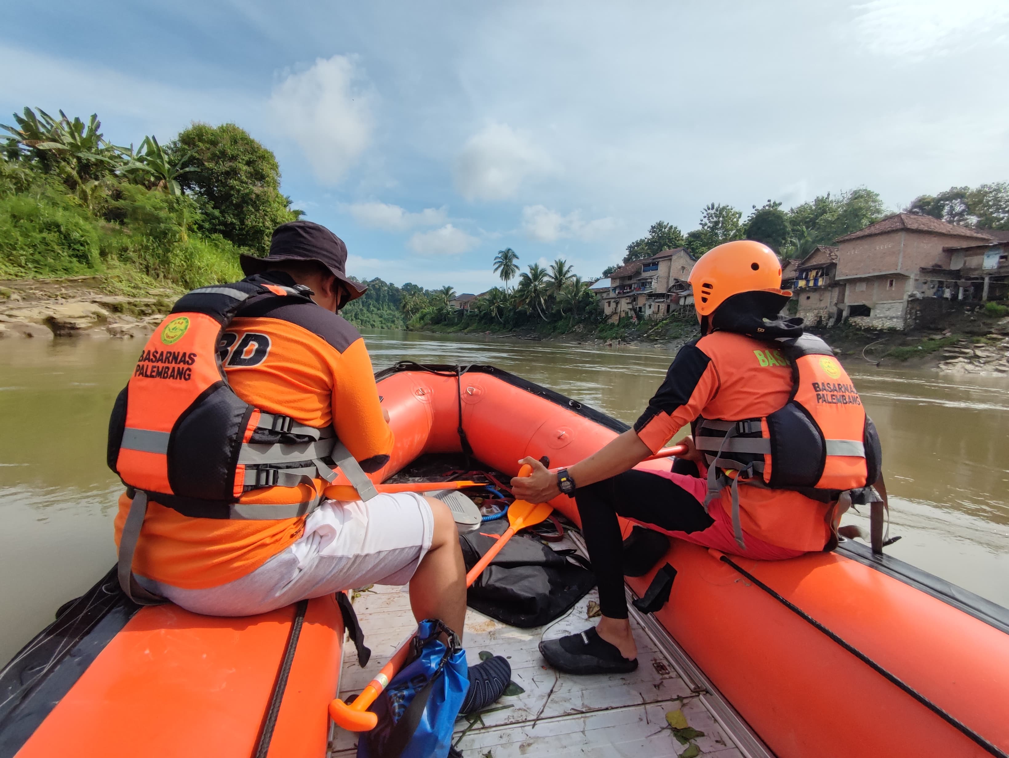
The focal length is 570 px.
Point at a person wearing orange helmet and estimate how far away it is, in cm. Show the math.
Pixel: (732, 455)
Edge pixels: (557, 667), (808, 334)
Size in pixels = √((808 - 557)² + (667 - 334)²) = 417 px
Actual size ≈ 116.7 cm
Depth = focal length × actual size / size in pixels = 570 × 116.7 / 417 = 159.5 cm
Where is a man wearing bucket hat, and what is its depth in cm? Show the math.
Pixel: (330, 536)
Edge pixels: (273, 233), (463, 710)
Size in pixels = √((463 - 273)² + (710 - 233)²) = 513 px
Actual size ≈ 119.6 cm
Depth = focal length × actual size / size in pixels = 570 × 119.6 / 513 = 132.9 cm
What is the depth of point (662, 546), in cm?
187.4
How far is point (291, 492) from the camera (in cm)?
127.9
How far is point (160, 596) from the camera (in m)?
1.248
